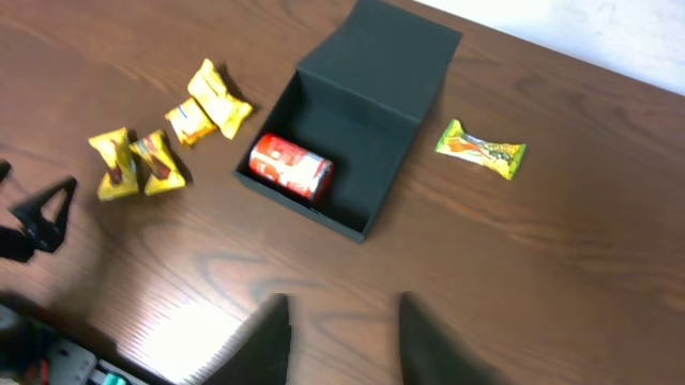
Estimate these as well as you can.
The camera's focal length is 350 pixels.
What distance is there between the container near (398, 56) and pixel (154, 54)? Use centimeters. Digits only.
42.7
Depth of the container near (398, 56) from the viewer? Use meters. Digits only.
0.585
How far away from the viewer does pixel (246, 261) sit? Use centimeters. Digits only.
51.4
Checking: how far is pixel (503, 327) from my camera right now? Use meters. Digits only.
0.487
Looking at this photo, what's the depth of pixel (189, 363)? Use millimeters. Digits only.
477
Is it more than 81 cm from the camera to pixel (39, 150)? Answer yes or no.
No
